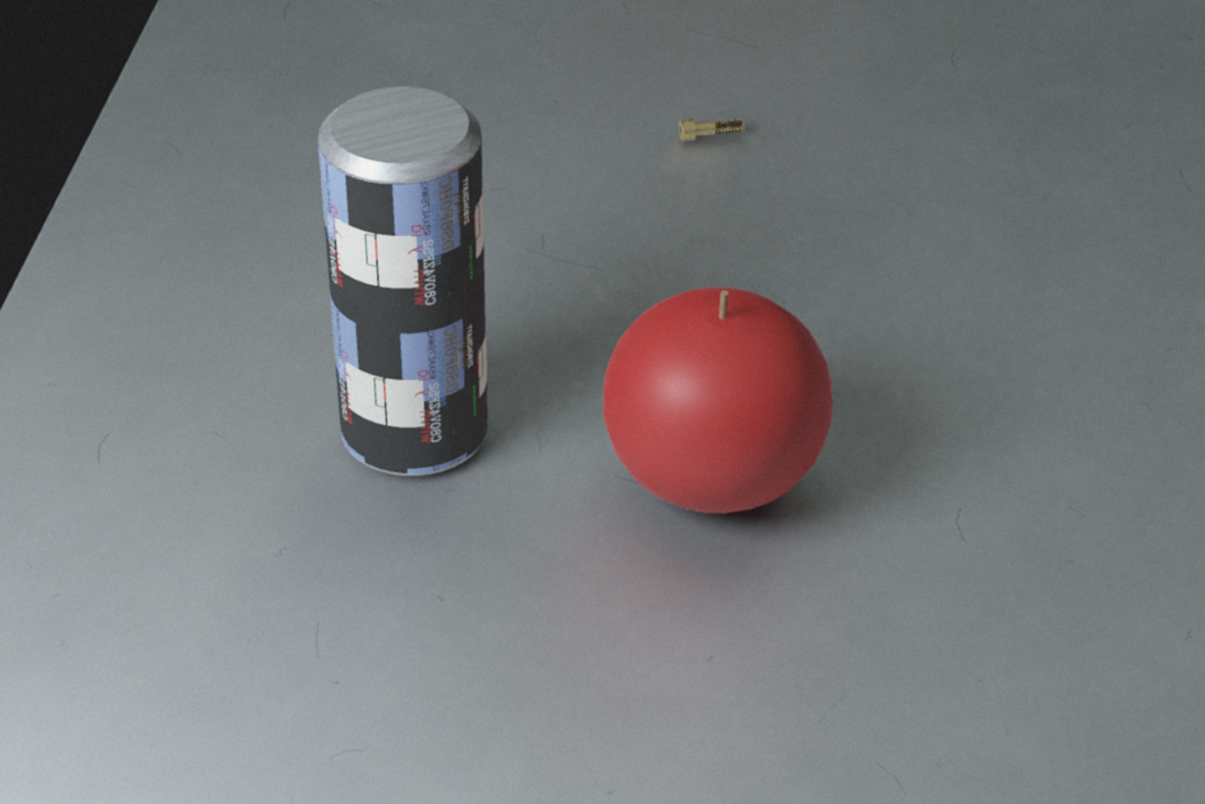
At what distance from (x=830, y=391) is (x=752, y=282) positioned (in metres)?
0.130

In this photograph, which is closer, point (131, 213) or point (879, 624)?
point (879, 624)

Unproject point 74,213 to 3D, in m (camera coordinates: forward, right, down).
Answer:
(0.923, -0.215, -0.077)

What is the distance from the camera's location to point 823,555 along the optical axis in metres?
0.778

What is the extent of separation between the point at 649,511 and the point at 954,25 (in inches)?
14.20

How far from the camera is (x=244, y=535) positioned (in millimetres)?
781

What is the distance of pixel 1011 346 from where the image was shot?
34.15 inches

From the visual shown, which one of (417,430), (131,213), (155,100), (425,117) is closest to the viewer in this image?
(425,117)

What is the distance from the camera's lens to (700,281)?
35.26 inches

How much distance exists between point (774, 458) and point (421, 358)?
12.4 centimetres

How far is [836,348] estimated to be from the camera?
865 millimetres

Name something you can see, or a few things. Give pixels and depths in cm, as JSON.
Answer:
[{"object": "can", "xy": [407, 278], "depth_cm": 74.3}]

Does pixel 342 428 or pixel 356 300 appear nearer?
pixel 356 300

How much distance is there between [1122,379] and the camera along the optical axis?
85.3 centimetres

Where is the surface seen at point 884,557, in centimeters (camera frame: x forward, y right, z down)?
(77.8, 9.7, 5.3)

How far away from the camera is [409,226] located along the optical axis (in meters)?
0.730

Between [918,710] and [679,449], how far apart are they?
0.115 metres

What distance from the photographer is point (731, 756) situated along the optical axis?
0.709 m
